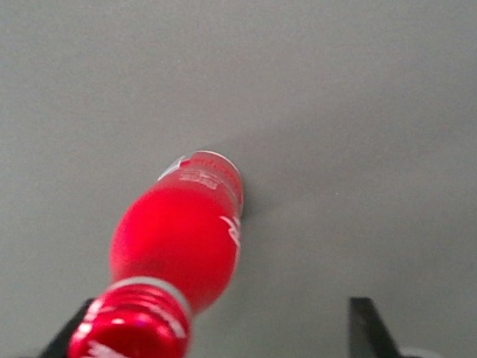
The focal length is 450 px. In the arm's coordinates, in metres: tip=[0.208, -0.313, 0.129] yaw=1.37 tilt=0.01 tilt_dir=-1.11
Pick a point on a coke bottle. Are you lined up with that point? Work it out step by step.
Coke bottle: pixel (181, 246)
Spot straight below the gripper: (242, 205)
Offset right in the image ≈ -0.013 m
Offset up in the image ≈ 0.026 m (measured parallel to the ground, though from here the point appears below the landing spot)
Image right, in the arm's axes = (cos(yaw), sin(yaw)) = (cos(1.37), sin(1.37)) = (0.199, 0.980)
Image up, in the arm's axes = (-sin(yaw), cos(yaw)) = (-0.980, 0.199)
Move = offset right · image right + offset up · image up = -0.013 · (0.199, 0.980) + 0.026 · (-0.980, 0.199) = (-0.028, -0.008) m
Target = tip + move = (0.208, -0.313) + (-0.028, -0.008) = (0.180, -0.321) m
Length of the move = √((-0.028)² + (-0.008)²) = 0.029 m
Lined up (within 0.02 m)? 0.029 ≥ 0.02, so no
